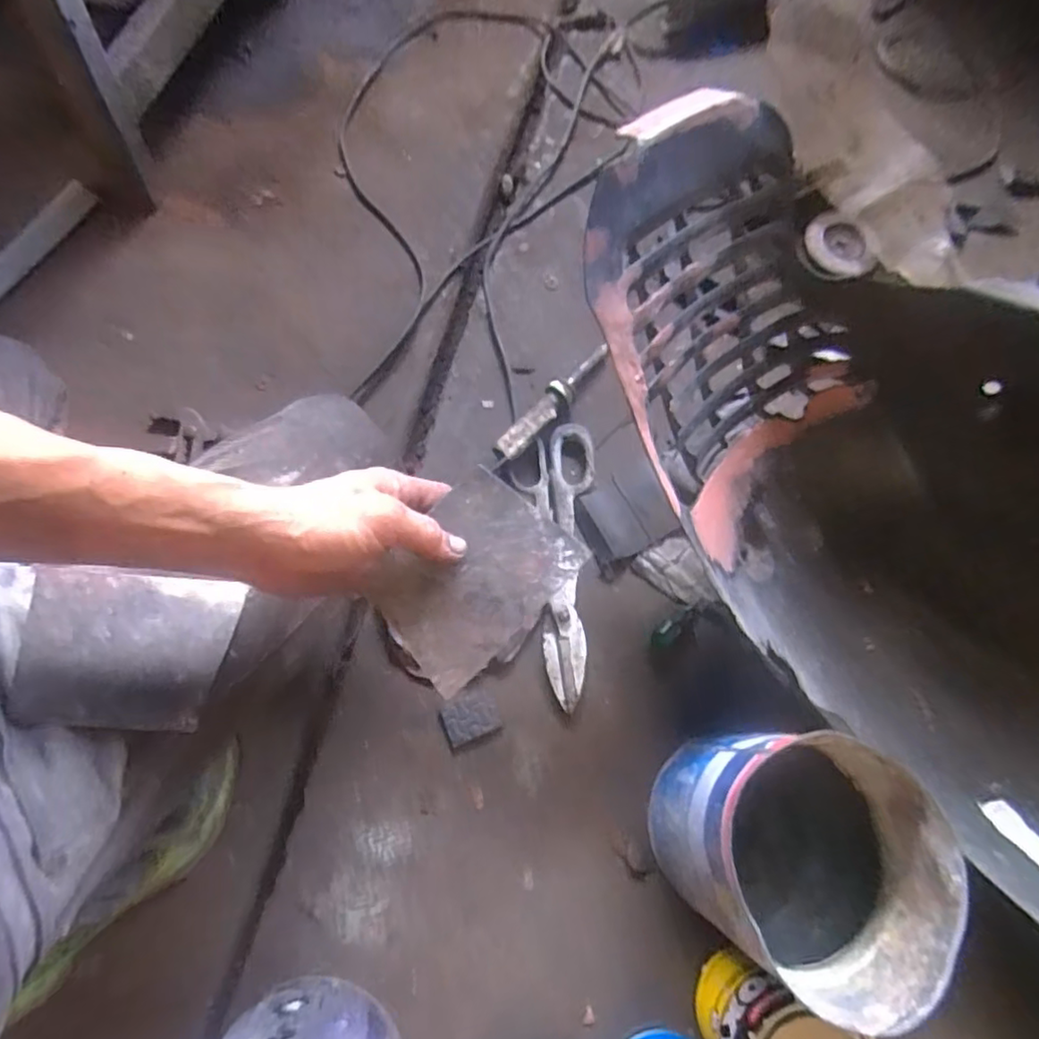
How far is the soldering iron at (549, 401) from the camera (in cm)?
67.8
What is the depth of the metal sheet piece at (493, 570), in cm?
37.7
